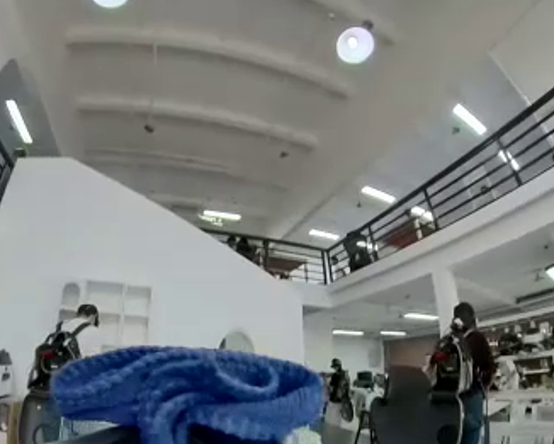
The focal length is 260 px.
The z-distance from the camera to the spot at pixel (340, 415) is 13.3 feet.
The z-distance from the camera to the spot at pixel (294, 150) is 20.4 feet.
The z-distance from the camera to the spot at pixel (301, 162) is 21.4 feet.
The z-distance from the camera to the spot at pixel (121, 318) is 6.6 feet.
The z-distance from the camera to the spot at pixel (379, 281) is 14.3 feet.
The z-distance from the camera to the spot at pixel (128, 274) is 7.4 feet.
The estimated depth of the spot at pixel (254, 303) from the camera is 9.5 feet.
